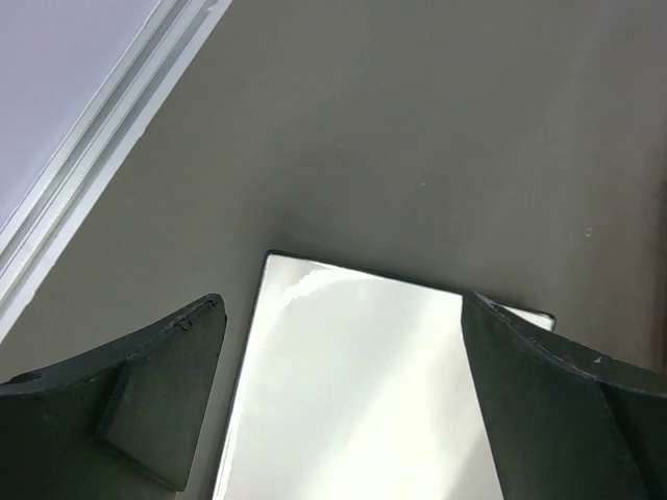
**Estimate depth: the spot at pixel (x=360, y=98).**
I'd say 32.2 cm.

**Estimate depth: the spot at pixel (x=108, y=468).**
I'd say 7.7 cm.

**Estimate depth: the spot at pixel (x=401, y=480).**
I'd say 29.2 cm.

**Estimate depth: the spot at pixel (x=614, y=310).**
I'd say 32.3 cm.

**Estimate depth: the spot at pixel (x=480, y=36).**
I'd say 33.4 cm.

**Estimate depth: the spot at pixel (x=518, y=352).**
I'd say 10.0 cm.

